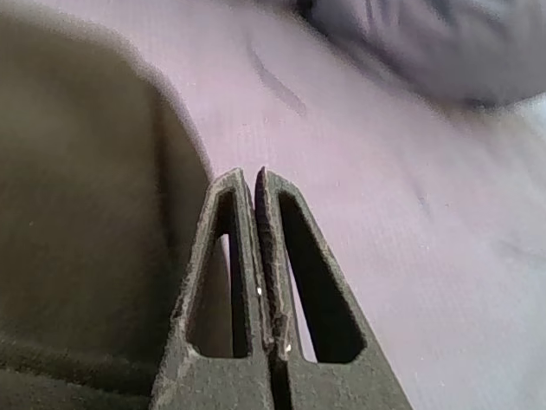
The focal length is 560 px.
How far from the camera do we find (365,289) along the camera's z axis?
0.335m

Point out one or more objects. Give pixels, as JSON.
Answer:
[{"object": "sheet", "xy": [464, 251]}]

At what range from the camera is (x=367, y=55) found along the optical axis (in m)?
0.638

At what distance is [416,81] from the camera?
64.9cm

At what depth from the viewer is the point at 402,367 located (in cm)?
30.0

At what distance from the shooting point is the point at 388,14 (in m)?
0.609

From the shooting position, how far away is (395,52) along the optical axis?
0.626 meters

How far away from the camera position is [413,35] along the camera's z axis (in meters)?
0.616

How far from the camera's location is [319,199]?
0.379 metres
